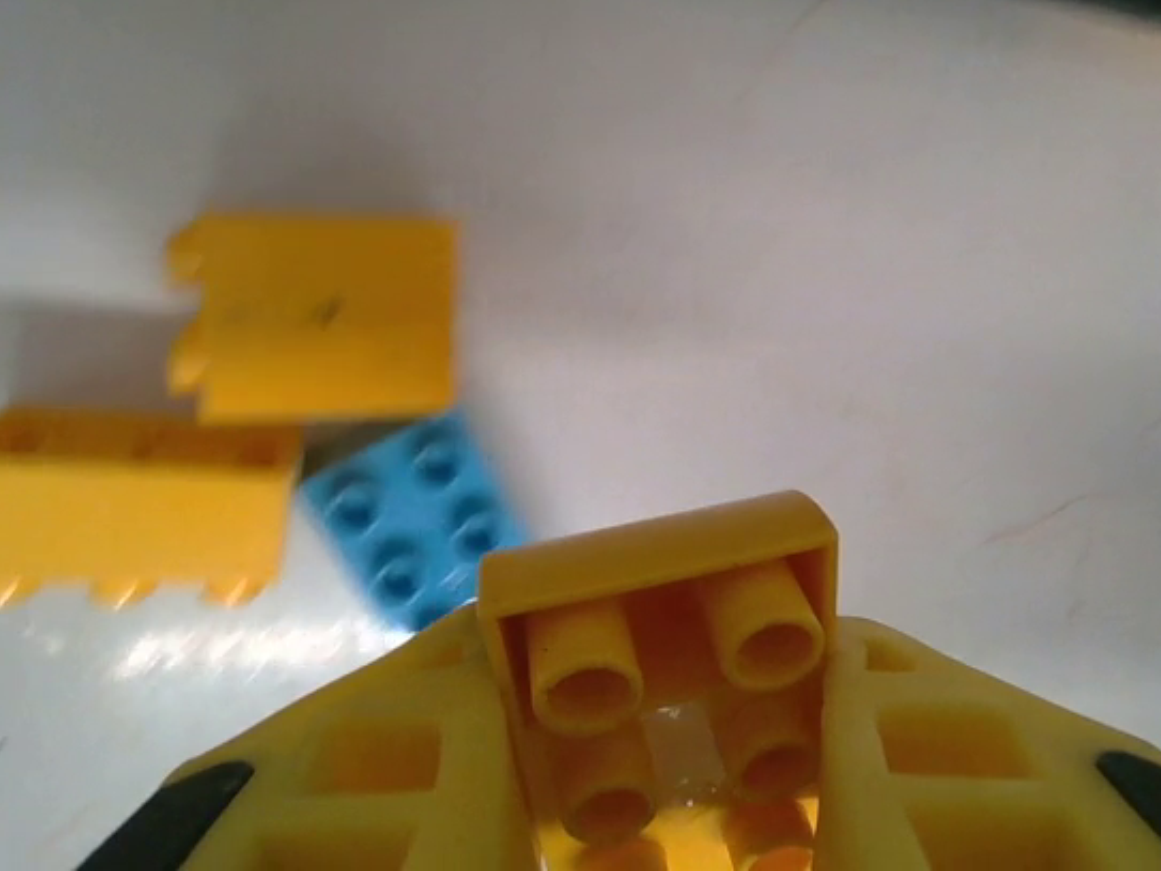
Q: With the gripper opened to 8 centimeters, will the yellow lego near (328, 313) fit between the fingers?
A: Yep.
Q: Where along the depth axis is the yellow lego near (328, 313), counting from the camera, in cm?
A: 13.1
